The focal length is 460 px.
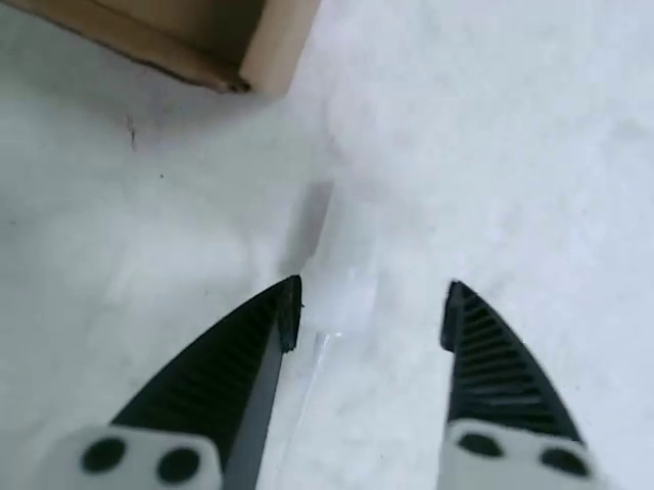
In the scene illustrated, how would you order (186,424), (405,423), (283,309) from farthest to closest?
1. (405,423)
2. (283,309)
3. (186,424)

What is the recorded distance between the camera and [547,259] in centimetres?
14.6

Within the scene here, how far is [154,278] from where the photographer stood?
0.147m

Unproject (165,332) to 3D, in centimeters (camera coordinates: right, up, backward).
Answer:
(-5.7, -2.9, -15.3)

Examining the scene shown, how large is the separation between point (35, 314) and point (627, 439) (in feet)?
0.689

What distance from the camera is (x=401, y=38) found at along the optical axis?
129 millimetres

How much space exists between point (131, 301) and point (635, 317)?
16.5 cm

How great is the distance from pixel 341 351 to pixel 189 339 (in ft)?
0.167

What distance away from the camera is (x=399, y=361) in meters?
0.157

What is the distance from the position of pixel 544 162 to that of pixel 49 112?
146 mm

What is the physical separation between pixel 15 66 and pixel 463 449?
0.495 feet

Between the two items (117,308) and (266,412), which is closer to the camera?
(266,412)

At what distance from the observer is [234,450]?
77 millimetres

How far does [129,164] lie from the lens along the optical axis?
13.8 cm

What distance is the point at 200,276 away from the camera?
0.147 meters

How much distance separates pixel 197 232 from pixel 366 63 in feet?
0.233

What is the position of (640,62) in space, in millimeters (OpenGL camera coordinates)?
(86, 52, -131)

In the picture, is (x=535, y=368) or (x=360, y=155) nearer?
(x=535, y=368)

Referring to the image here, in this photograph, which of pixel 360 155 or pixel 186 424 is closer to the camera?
pixel 186 424

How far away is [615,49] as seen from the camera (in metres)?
0.130

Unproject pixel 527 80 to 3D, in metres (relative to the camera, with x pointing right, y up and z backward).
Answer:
(0.055, 0.047, -0.132)

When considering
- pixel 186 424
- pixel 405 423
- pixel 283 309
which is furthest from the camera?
pixel 405 423

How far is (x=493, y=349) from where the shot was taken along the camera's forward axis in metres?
0.105
